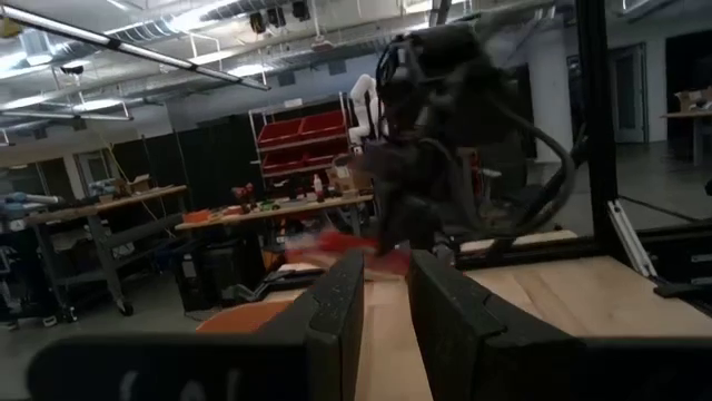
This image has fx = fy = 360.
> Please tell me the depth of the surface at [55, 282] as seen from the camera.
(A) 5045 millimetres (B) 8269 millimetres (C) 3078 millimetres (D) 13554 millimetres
(C)
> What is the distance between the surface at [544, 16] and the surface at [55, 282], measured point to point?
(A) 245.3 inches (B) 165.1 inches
(A)
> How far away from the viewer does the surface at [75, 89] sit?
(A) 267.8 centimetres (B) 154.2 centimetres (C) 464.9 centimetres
(C)
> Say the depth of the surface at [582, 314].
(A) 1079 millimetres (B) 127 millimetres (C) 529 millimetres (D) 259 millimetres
(C)
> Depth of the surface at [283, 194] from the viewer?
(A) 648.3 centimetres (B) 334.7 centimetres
(B)
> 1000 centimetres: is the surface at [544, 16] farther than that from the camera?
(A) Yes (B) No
(B)
